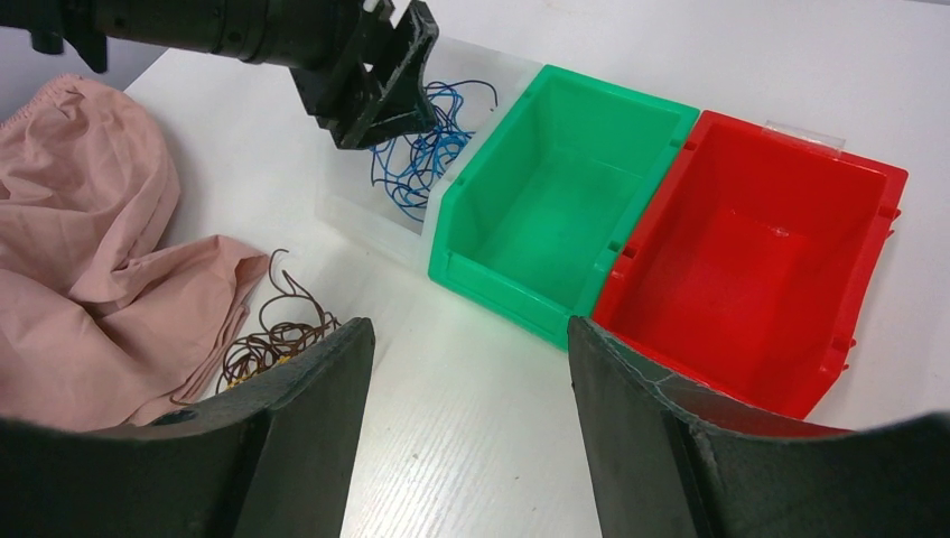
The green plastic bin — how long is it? about 18.2 cm
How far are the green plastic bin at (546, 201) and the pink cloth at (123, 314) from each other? about 36.8 cm
